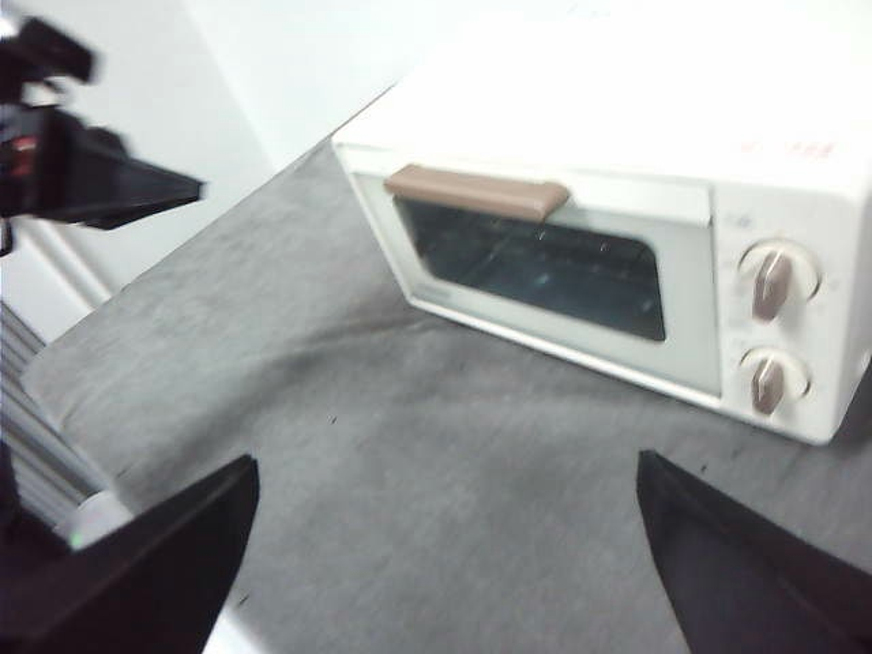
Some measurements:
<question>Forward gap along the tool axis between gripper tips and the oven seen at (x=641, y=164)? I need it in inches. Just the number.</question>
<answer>8.7</answer>
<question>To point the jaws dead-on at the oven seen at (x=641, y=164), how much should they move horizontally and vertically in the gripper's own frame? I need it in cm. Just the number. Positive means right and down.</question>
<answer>(9.9, -3.5)</answer>
